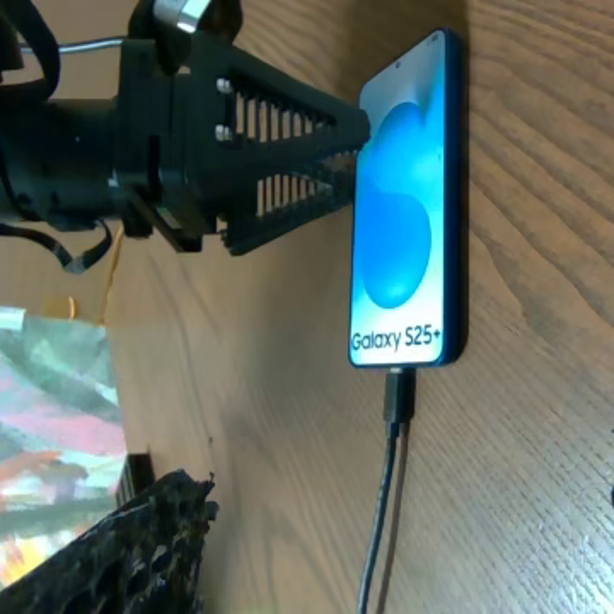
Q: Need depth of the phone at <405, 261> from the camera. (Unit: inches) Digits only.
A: 9.9
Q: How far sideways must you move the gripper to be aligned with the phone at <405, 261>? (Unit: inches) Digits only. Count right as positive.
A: +0.2
